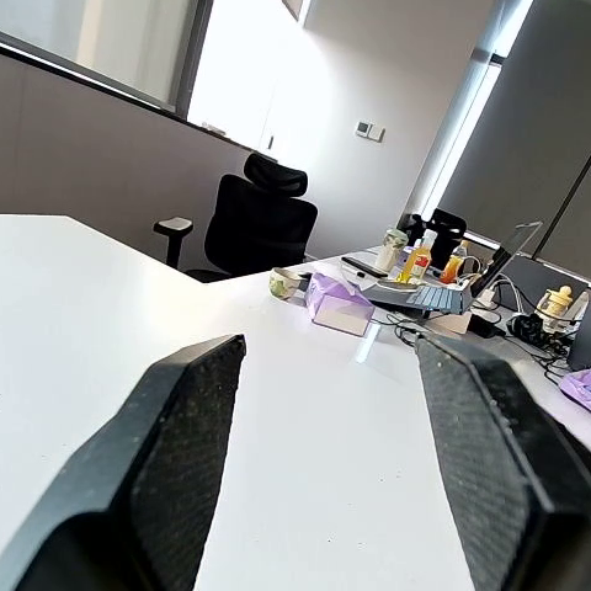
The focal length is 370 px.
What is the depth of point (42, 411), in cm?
25.4
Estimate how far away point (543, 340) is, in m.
1.074
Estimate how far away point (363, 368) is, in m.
0.518
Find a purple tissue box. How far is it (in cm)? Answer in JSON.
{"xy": [336, 308], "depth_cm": 60.2}
